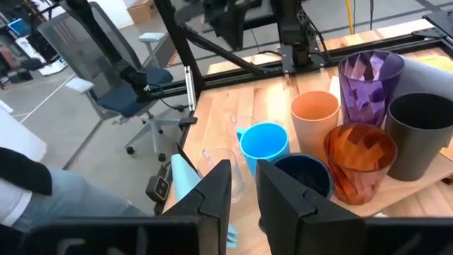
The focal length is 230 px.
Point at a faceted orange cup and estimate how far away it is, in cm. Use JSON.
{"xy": [361, 149], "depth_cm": 36.0}
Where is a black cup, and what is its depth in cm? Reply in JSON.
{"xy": [413, 134], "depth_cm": 30.0}
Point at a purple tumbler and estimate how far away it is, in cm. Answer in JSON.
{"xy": [370, 69], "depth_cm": 40.4}
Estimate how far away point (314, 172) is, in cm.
35.6
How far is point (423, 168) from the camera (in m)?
0.348
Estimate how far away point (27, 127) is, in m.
3.207
